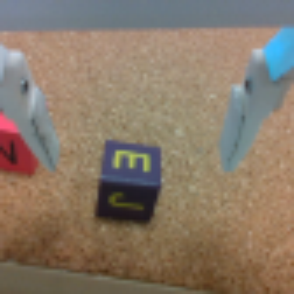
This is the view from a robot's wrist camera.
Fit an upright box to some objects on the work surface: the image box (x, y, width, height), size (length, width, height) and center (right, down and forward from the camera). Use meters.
dark purple letter cube: [98, 140, 63, 80], [0.035, 0.034, 0.035], [-0.012, 0.022, 0.228] m

